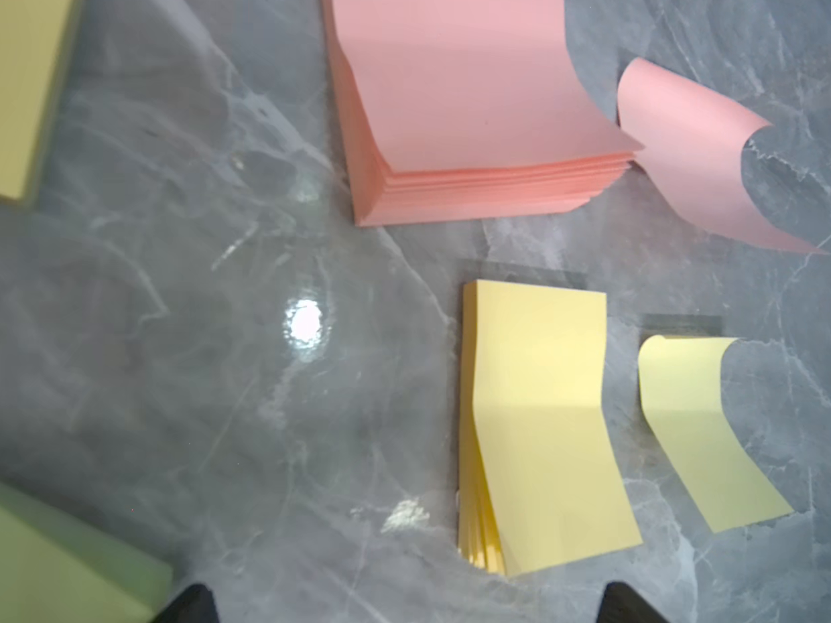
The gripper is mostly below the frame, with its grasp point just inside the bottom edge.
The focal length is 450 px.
So is the thin pink paper page at 695,127 left of the fingers, or right of them? Answer in a sentence.
From the hand's current position, the thin pink paper page at 695,127 is to the right.
Does reaching the creased yellow page at 556,492 mean moving the hand left or right? Answer in a sentence.
For alignment with the creased yellow page at 556,492, the direction of travel is right.
Teleop check — nudging the hand 5.1 cm forward, would it still be short of the creased yellow page at 556,492?
no
For pointing straight at the thin pink paper page at 695,127, is the needed shift up or down in the camera frame? Answer in a sentence.
Going by the hand-eye camera, the hand must shift toward the thin pink paper page at 695,127 up.
please estimate depth for the thin pink paper page at 695,127
Answer in a sentence.
The thin pink paper page at 695,127 sits 16.4 cm from the camera.
